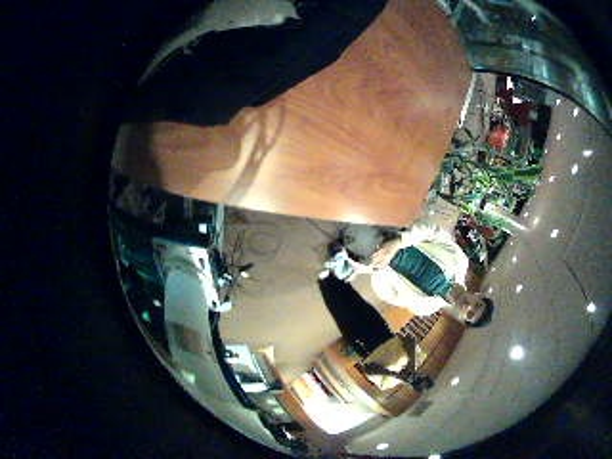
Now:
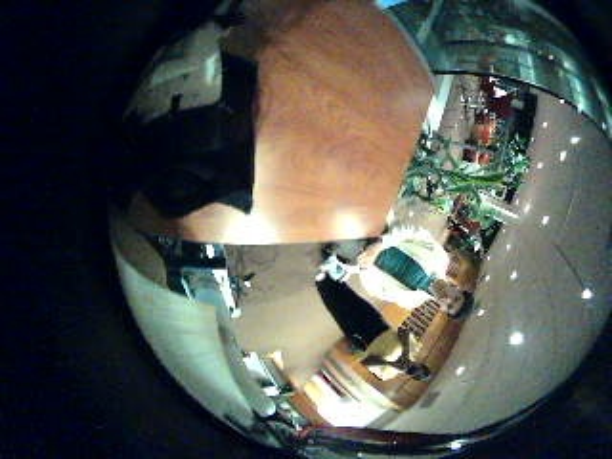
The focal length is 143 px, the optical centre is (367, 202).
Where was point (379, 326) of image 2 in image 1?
[384, 332]
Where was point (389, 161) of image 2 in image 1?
[434, 133]
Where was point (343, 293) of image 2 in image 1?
[346, 294]
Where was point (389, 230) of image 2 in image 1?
[407, 228]
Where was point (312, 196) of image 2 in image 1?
[348, 147]
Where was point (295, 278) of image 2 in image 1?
[297, 273]
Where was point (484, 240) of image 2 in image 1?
[490, 251]
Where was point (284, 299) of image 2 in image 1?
[282, 294]
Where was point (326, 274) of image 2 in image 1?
[330, 272]
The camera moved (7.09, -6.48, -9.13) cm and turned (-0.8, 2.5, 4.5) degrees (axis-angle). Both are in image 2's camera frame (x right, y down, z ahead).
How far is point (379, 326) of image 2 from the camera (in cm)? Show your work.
Match in image 1: (384, 332)
Lens distortion: too large to triangulate
Depth ~ 101.9 cm
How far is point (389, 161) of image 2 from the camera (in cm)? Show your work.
Match in image 1: (434, 133)
Lens distortion: too large to triangulate
Depth ~ 40.3 cm
